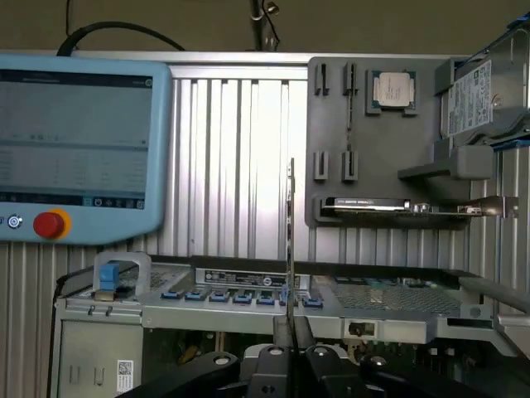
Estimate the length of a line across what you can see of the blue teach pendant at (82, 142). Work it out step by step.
Real span: about 22.8 cm
Opposite edges: (79, 244), (86, 58)
Apparent span = sqrt((86 - 79)^2 + (244 - 58)^2) = 186 px
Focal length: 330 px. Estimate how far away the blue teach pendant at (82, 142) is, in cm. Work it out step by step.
Distance from the camera = focal length * real span / apparent span = 330 * 22.8 / 186 = 40.5 cm
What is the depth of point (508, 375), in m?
0.314
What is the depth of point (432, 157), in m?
0.409
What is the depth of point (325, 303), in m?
0.292
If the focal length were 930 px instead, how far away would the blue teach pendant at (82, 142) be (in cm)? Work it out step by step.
Distance from the camera = focal length * real span / apparent span = 930 * 22.8 / 186 = 114.0 cm
